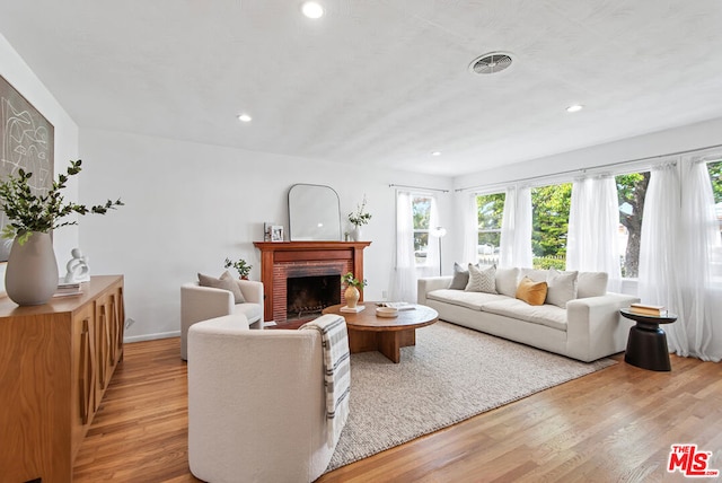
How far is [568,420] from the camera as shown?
219 cm

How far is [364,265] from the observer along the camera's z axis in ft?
18.1

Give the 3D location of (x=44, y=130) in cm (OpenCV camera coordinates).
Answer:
(-247, -87, 257)

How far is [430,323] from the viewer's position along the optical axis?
316 cm

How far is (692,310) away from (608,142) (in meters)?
2.13

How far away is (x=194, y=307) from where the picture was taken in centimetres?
311

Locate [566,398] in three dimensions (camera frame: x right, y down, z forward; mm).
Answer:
(1558, 1191, 2482)

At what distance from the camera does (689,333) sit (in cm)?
341

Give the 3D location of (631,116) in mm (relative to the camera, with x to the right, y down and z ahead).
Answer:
(2713, -1252, 3295)

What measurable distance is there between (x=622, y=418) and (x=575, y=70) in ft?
8.00

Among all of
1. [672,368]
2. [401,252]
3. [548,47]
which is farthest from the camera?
[401,252]

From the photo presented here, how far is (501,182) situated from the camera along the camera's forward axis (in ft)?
18.1

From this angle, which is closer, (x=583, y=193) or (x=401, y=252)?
(x=583, y=193)

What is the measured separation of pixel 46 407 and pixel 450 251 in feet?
19.4

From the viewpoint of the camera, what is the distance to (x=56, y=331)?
60.7 inches

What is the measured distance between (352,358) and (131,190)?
124 inches

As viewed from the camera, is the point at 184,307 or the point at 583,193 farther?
the point at 583,193

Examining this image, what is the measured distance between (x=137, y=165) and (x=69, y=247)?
1.14 m

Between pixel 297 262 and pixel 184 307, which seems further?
pixel 297 262

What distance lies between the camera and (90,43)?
204 cm

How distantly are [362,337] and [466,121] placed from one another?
251cm

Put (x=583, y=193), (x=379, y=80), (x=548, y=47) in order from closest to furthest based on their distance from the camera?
(x=548, y=47) → (x=379, y=80) → (x=583, y=193)

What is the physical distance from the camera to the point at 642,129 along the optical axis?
144 inches
